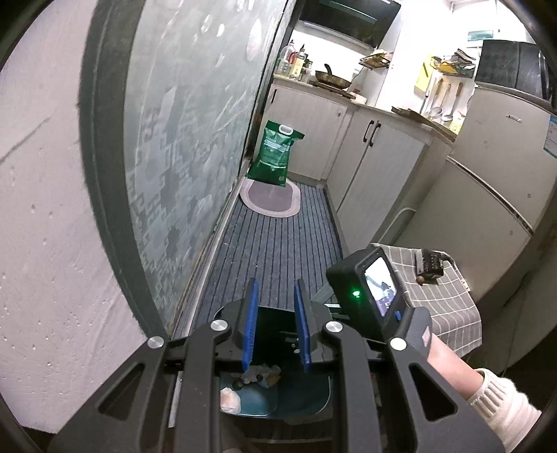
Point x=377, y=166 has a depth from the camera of 33.9 in.
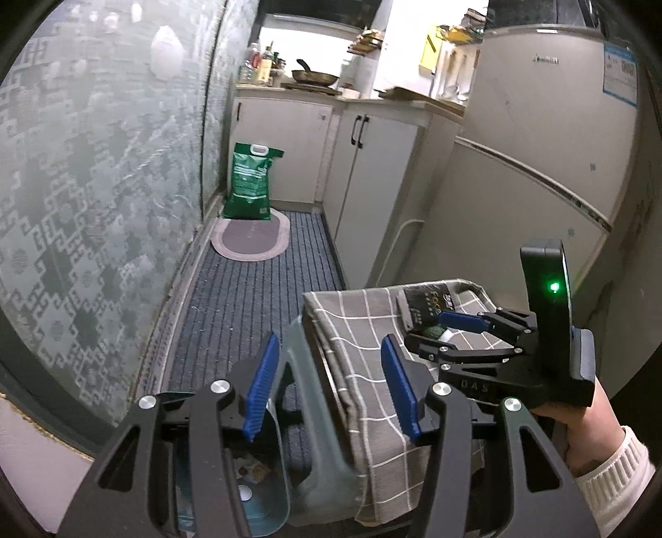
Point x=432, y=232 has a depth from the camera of 22.4 in.
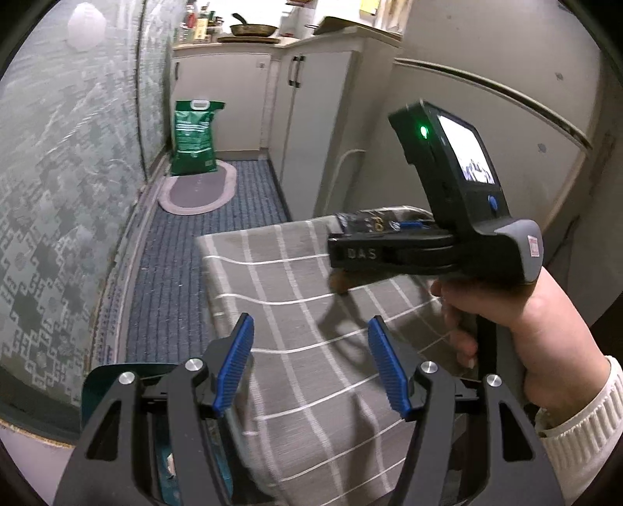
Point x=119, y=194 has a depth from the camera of 22.4 in.
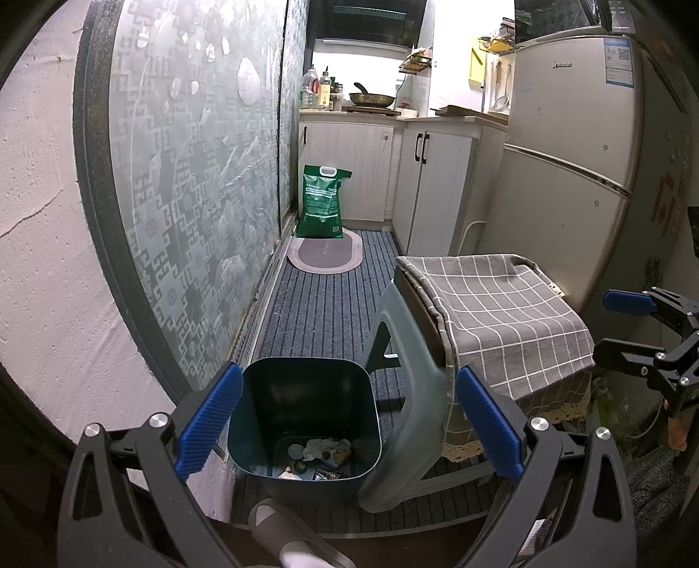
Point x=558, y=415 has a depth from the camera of 11.6 in.
